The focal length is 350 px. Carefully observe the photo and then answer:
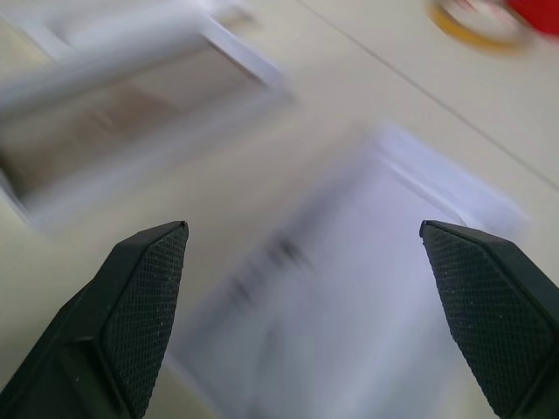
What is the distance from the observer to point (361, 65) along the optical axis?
30.3 cm

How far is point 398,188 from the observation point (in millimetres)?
223

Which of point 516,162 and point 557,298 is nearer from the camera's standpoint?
point 557,298

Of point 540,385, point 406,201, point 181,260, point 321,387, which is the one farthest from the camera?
point 406,201

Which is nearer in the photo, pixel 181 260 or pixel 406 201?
pixel 181 260

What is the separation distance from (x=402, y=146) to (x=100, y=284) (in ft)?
0.752

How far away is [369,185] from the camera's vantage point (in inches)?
8.68

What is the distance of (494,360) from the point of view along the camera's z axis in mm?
70

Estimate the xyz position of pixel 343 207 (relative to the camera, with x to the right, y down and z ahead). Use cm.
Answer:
(4.1, -0.1, 20.5)

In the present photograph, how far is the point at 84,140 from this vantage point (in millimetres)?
202

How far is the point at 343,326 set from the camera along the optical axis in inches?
6.51

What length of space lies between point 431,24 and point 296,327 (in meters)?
0.369

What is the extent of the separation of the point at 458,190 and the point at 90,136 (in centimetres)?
23.7

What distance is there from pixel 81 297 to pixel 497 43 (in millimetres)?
451

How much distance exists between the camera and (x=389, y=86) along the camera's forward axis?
291 millimetres

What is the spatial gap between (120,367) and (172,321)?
2.9cm

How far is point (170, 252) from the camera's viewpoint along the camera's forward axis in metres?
0.088

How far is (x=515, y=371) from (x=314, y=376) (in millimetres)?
102

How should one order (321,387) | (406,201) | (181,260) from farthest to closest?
(406,201), (321,387), (181,260)

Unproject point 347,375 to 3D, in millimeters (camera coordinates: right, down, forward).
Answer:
(32, 75, 154)

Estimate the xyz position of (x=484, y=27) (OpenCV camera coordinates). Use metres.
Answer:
(0.230, -0.200, 0.374)

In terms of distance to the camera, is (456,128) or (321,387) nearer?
(321,387)

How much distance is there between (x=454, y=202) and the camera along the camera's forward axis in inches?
8.80
